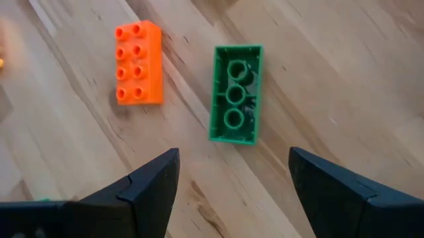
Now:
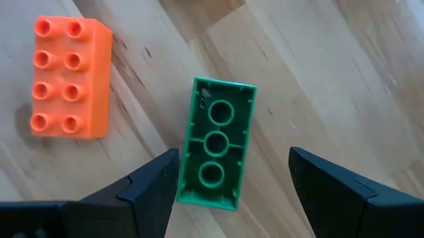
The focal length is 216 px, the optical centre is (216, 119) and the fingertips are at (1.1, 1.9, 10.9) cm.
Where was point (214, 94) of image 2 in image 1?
[231, 56]
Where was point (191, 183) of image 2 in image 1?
[219, 127]
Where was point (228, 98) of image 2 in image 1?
[242, 57]
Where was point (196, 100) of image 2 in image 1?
[218, 64]
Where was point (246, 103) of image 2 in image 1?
[255, 59]
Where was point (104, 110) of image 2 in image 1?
[159, 82]
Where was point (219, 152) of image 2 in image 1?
[238, 100]
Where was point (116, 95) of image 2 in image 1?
[168, 75]
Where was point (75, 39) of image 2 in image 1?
[137, 36]
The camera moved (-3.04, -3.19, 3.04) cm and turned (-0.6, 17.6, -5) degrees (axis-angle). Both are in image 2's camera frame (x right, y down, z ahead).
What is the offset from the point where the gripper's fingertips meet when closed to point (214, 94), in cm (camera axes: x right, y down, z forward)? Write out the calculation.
In image 1: (231, 56)
Lens distortion: small
Corrected for the turn = (231, 56) rotated by (0.6, -17.6, 5) degrees = (169, 51)
Disparity in x = 169 - 214 = -45 px
Pixels from centre = 169 - 216 = -47 px
Depth = (focal length * move right - pixels from centre * move ahead) / disparity = (216 * (-3.04) - (-47) * 3.04) / (-45) = (-656.64 - (-142.88)) / (-45) = -513.76 / (-45) = 11.4 cm
Right of the camera = (x - centre x) * depth / focal length = (214 - 216) * 11.4 / 216 = -0.1 cm
Down from the camera = (y - centre y) * depth / focal length = (94 - 119) * 11.4 / 216 = -1.3 cm
From the fingertips = (right, down, depth) - fingertips = (-0.1, -1.3, 11.4) - (1.1, 1.9, 10.9) = (-1.2, -3.2, 0.5) cm
Between the fingers? no
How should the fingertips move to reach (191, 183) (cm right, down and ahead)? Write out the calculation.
In image 1: (219, 127)
Lens distortion: small
Corrected for the turn = (219, 127) rotated by (0.6, -17.6, 5) degrees = (150, 122)
Disparity in y = 122 - 183 = -61 px
Pixels from centre = 122 - 119 = 3 px
Depth = (focal length * move down - pixels from centre * move ahead) / disparity = (216 * (-3.19) - 3 * 3.04) / (-61) = (-689.04 - 9.12) / (-61) = -698.16 / (-61) = 11.4 cm
Right of the camera = (x - centre x) * depth / focal length = (191 - 216) * 11.4 / 216 = -1.3 cm
Down from the camera = (y - centre y) * depth / focal length = (183 - 119) * 11.4 / 216 = 3.4 cm
From the fingertips = (right, down, depth) - fingertips = (-1.3, 3.4, 11.4) - (1.1, 1.9, 10.9) = (-2.4, 1.5, 0.5) cm
Between the fingers? maybe
